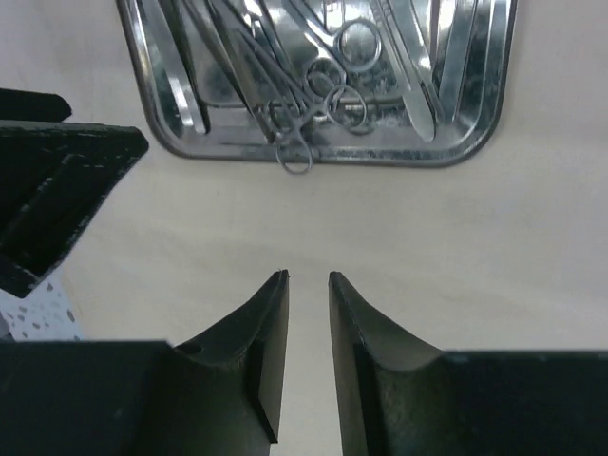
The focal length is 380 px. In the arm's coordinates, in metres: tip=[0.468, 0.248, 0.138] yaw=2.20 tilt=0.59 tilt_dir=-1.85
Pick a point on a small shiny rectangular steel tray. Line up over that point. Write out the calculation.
Small shiny rectangular steel tray: pixel (197, 114)
Where the gripper would land: (378, 191)
Offset right in the picture ≈ -0.140 m
Offset up in the picture ≈ 0.044 m
Picture right, in the arm's axes = (cos(yaw), sin(yaw)) = (cos(2.20), sin(2.20)) = (-0.589, 0.808)
Picture up, in the arm's axes = (-sin(yaw), cos(yaw)) = (-0.808, -0.589)
Move = offset right × picture right + offset up × picture up = -0.140 × (-0.589, 0.808) + 0.044 × (-0.808, -0.589) = (0.047, -0.139) m
New position = tip + move = (0.468, 0.248) + (0.047, -0.139) = (0.515, 0.109) m
Length of the move = √(0.047² + (-0.139)²) = 0.147 m
Lined up before the move (within 0.02 m)? 0.147 ≥ 0.02, so no
